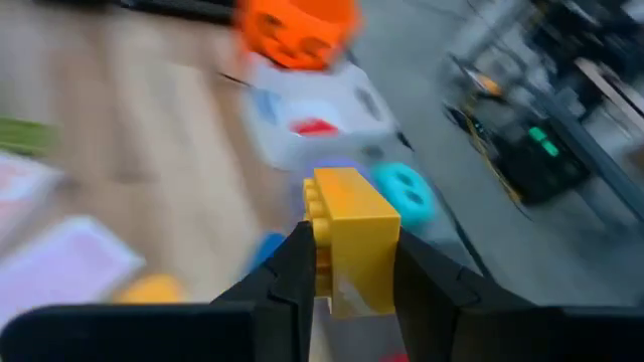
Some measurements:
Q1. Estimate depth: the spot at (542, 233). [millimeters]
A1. 2460 mm

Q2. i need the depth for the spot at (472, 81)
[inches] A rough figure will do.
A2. 123 in

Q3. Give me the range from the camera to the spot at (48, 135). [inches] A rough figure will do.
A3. 13 in

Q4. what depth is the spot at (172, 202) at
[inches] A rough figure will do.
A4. 14 in

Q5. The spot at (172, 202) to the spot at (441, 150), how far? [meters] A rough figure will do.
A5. 2.34 m

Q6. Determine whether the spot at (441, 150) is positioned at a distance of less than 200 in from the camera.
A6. yes

